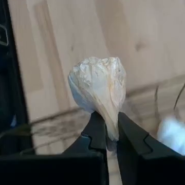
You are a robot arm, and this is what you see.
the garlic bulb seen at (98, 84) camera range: 0.098 m.
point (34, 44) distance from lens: 0.349 m.
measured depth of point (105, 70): 0.101 m.
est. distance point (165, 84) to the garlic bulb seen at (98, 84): 0.198 m.
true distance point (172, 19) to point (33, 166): 0.302 m.
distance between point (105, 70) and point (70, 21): 0.263 m.
